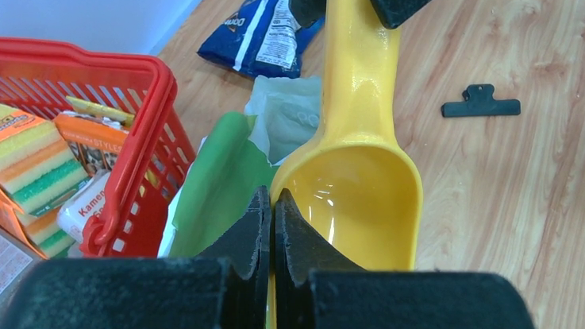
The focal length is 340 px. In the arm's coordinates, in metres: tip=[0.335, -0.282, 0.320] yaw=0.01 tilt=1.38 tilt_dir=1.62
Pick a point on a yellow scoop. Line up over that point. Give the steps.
Yellow scoop: pixel (348, 175)
Spot straight below the gripper: (321, 285)
Offset right in the picture ≈ 0.032 m
Offset up in the picture ≈ 0.005 m
Picture right, in the arm's axes = (cos(yaw), sin(yaw)) = (cos(0.01), sin(0.01)) = (1.000, 0.010)
Picture up, in the arm's axes = (-sin(yaw), cos(yaw)) = (-0.010, 1.000)
Move = offset right * picture right + offset up * picture up = 0.032 * (1.000, 0.010) + 0.005 * (-0.010, 1.000) = (0.032, 0.005) m
New position = tip + move = (0.335, -0.282) + (0.032, 0.005) = (0.367, -0.277) m
Distance to move = sqrt(0.032^2 + 0.005^2) = 0.032 m
Already lined up (within 0.02 m)? 0.032 >= 0.02, so no
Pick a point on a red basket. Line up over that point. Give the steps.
Red basket: pixel (21, 72)
Spot straight below the gripper: (321, 285)
Offset right in the picture ≈ -0.268 m
Offset up in the picture ≈ 0.172 m
Picture right, in the arm's axes = (cos(yaw), sin(yaw)) = (cos(0.01), sin(0.01)) = (1.000, 0.010)
Picture up, in the arm's axes = (-sin(yaw), cos(yaw)) = (-0.010, 1.000)
Move = offset right * picture right + offset up * picture up = -0.268 * (1.000, 0.010) + 0.172 * (-0.010, 1.000) = (-0.270, 0.169) m
New position = tip + move = (0.335, -0.282) + (-0.270, 0.169) = (0.065, -0.113) m
Distance to move = sqrt((-0.270)^2 + 0.169^2) = 0.319 m
Already lined up (within 0.02 m)? 0.319 >= 0.02, so no
